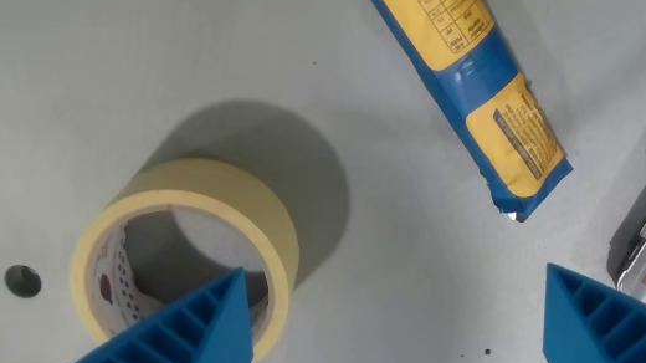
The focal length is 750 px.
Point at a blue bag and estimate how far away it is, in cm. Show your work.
Pixel: (478, 82)
Edge pixels: (434, 98), (510, 51)
Size in the image = √((510 − 434)² + (98 − 51)²) = 89 px
Real size ≈ 3.8 cm
Distance = focal length × real size / size in the image = 750 × 3.8 / 89 = 32.0 cm
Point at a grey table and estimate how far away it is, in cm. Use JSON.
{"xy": [410, 281], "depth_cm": 38.8}
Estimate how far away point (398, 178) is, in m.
0.365
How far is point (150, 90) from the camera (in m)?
0.345
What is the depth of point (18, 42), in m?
0.334
